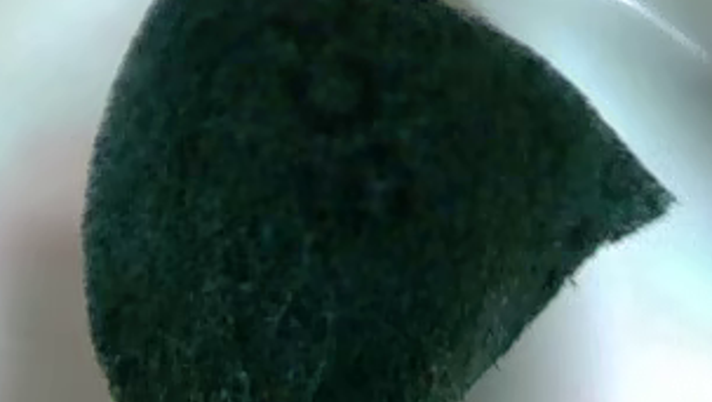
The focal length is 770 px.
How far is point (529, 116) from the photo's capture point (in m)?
0.075

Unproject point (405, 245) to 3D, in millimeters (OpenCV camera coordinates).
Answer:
(4, 4, 68)

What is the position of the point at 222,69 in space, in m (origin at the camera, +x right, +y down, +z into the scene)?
(-0.013, -0.012, 0.071)

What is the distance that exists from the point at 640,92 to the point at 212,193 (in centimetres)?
8.2

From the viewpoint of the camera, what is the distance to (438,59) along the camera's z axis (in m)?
0.073

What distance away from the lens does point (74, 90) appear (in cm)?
11.3

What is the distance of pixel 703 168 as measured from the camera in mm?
123

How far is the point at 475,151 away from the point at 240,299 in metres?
0.025

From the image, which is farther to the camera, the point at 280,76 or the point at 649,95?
the point at 649,95

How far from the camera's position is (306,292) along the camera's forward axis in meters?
0.066

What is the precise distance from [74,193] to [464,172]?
0.215 feet

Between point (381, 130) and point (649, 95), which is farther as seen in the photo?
point (649, 95)

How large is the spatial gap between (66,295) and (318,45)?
6.1cm

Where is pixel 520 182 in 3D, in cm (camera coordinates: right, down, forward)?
(1.5, -0.2, 7.3)

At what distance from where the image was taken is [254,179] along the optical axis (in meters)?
0.068

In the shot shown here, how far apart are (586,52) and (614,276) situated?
3.5 centimetres

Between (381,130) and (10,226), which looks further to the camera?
(10,226)

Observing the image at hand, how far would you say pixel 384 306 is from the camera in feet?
0.219

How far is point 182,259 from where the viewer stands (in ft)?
0.222

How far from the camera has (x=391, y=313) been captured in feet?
0.219
